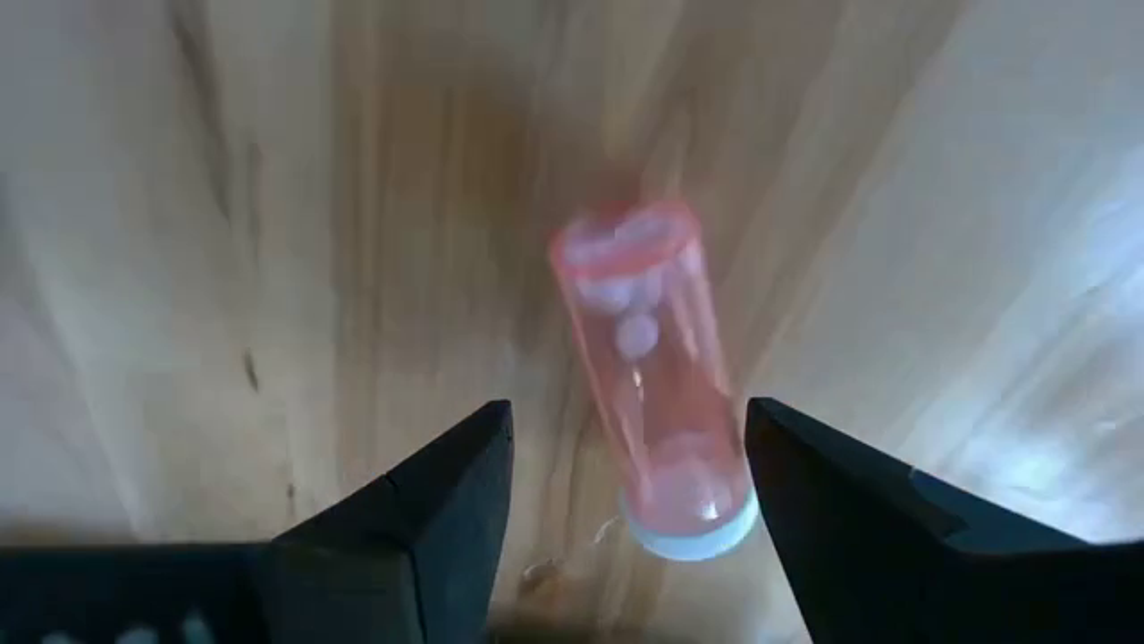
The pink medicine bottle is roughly 1 inch across.
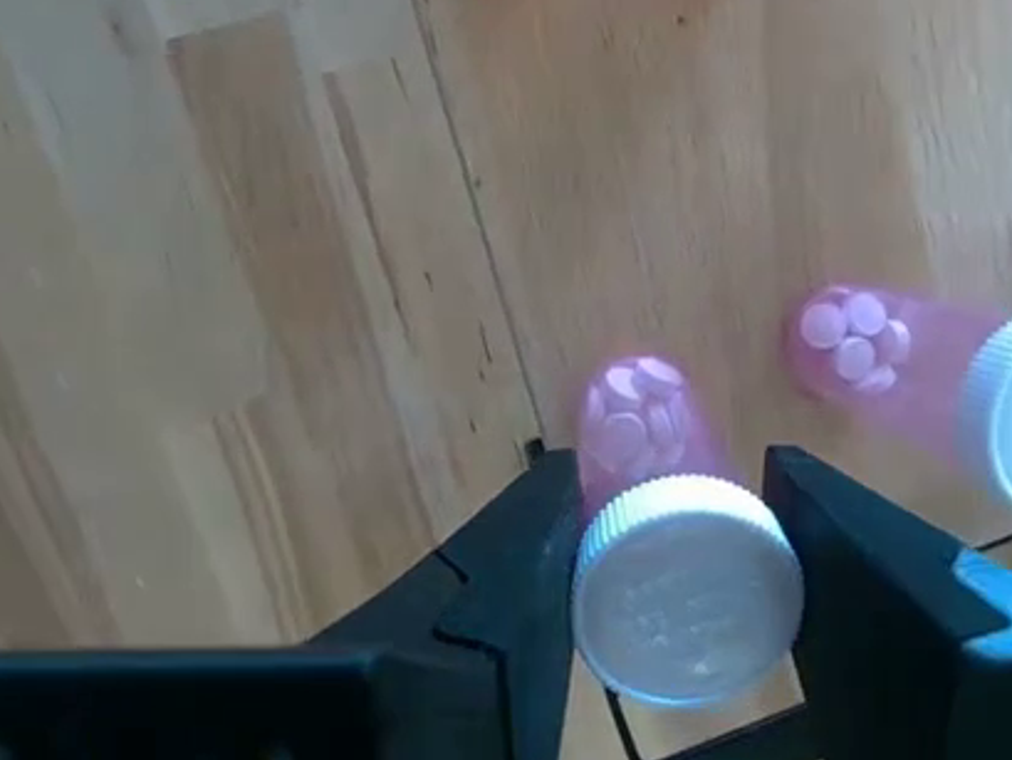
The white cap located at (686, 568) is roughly 1 inch across.
